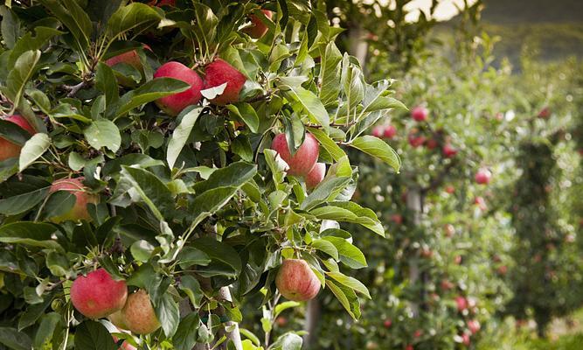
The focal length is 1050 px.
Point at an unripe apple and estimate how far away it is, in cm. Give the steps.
Pixel: (98, 294)
Opposite edges: (71, 295), (127, 294)
Size in pixels = √((127 - 71)² + (295 - 294)²) = 56 px
Real size ≈ 7.2 cm
Distance from the camera = focal length · real size / size in pixels = 1050 · 7.2 / 56 = 135.0 cm
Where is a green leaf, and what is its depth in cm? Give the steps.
Pixel: (147, 94)
Opposite edges: (107, 111), (182, 80)
Size in pixels = √((182 - 107)² + (111 - 80)²) = 81 px
Real size ≈ 10.3 cm
Distance from the camera = focal length · real size / size in pixels = 1050 · 10.3 / 81 = 133.5 cm
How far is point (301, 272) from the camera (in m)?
1.482
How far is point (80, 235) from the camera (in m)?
1.337
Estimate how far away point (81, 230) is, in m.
1.335
